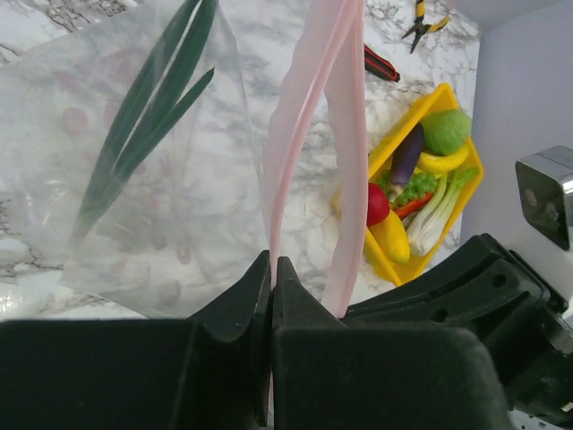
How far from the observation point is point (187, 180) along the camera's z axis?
0.49m

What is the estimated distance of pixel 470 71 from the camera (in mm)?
864

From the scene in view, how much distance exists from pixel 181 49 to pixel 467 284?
1.490 ft

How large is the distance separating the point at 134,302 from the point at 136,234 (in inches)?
3.55

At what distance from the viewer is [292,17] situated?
0.57 metres

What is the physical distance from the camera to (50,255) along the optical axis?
405mm

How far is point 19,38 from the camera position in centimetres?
37.8

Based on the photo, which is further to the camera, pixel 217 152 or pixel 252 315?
pixel 217 152

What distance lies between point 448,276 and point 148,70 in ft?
1.42

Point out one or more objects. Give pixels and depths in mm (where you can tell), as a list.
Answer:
- zipper (347,134)
- zip-top bag (179,210): 486 mm

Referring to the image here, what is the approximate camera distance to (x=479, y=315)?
0.544 ft

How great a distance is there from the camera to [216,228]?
0.52 meters

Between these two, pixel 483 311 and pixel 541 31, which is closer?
pixel 483 311

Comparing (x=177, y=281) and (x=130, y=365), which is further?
(x=177, y=281)

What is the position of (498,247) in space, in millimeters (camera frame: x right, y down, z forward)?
(116, 16, 193)

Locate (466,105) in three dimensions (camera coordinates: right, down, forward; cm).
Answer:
(44.3, -28.4, 86.5)

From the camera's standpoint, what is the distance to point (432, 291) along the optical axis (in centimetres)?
19.0

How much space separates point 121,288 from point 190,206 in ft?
0.46
